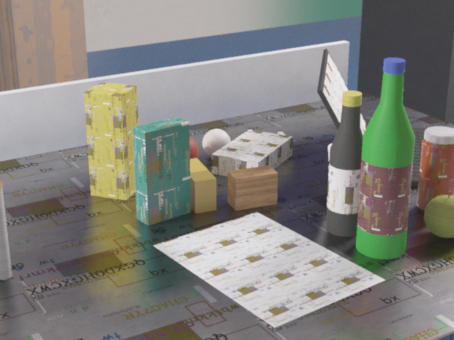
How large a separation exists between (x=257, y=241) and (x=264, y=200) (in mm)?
138

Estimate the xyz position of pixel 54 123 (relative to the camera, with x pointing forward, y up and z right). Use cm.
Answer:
(178.3, 10.0, -37.1)

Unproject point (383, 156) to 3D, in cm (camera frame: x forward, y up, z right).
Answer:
(120.7, 1.9, 22.7)

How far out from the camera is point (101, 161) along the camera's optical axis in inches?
57.49

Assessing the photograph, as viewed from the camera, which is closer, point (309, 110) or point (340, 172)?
point (340, 172)

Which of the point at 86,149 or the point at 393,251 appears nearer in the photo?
the point at 393,251

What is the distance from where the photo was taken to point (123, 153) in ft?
4.722

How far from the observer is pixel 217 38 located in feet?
21.279

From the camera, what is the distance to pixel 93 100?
142.1 cm

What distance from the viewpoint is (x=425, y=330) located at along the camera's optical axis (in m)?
1.083

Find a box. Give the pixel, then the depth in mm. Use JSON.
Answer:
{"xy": [252, 152], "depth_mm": 1584}

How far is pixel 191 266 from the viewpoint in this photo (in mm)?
1244

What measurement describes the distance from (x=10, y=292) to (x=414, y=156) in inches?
33.19

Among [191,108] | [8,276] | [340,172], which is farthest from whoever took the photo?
[191,108]

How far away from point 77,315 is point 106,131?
1.352 ft

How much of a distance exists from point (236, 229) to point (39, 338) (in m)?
0.409

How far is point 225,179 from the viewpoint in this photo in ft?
5.129

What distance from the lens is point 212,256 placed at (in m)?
1.274
